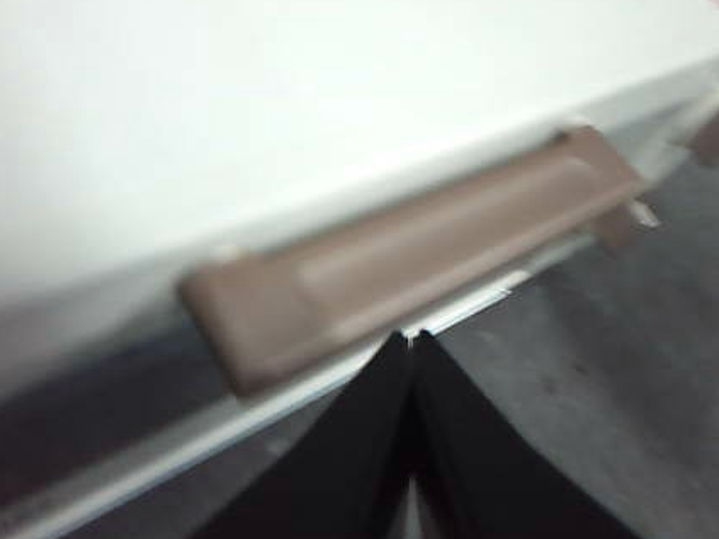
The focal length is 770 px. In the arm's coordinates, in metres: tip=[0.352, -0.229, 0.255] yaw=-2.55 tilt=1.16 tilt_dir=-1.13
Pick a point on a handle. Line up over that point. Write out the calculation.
Handle: pixel (417, 250)
Going straight down, the gripper lands at: (376, 416)
Error right in the image ≈ 0.011 m
Error up in the image ≈ 0.049 m
Image right, in the arm's axes = (cos(yaw), sin(yaw)) = (cos(-2.55), sin(-2.55)) = (-0.830, -0.558)
Image up, in the arm's axes = (-sin(yaw), cos(yaw)) = (0.558, -0.830)
Move = error right × image right + error up × image up = 0.011 × (-0.830, -0.558) + 0.049 × (0.558, -0.830) = (0.018, -0.047) m
New position = tip + move = (0.352, -0.229) + (0.018, -0.047) = (0.370, -0.276) m
Length of the move = √(0.018² + (-0.047)²) = 0.050 m
Lined up already (within 0.02 m)? 0.050 ≥ 0.02, so no
